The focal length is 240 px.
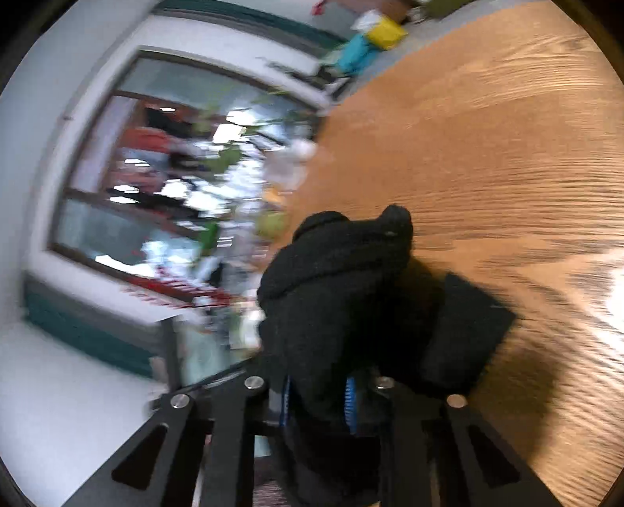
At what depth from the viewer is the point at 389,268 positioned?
0.108 meters

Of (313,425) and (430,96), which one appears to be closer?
(313,425)

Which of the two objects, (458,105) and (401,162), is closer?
(458,105)

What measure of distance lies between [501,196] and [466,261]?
5.2 cm

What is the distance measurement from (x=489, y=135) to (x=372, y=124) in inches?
8.52

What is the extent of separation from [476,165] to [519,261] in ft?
0.278

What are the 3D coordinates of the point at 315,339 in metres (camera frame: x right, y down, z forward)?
(0.001, 0.034, 0.092)

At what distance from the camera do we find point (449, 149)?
17.7cm

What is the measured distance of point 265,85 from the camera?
2.073m

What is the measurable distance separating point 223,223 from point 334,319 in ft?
1.927

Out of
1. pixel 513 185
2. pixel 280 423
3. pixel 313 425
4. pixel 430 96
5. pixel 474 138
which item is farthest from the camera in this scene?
pixel 430 96

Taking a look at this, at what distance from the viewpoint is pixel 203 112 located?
211.6cm

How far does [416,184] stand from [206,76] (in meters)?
2.735

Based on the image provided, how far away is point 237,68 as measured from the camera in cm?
188.9

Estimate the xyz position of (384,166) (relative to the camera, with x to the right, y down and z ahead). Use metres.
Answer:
(0.084, -0.102, 0.265)

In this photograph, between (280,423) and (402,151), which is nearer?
(280,423)

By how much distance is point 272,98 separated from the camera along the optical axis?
217.0 centimetres

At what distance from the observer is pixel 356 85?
66.34 inches

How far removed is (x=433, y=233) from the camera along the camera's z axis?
175 mm

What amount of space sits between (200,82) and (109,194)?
1.612 meters

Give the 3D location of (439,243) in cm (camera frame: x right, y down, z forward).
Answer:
(9.6, -0.9, 16.8)

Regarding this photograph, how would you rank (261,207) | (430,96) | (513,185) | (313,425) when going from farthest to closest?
1. (261,207)
2. (430,96)
3. (513,185)
4. (313,425)

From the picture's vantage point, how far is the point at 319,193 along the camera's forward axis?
428 millimetres
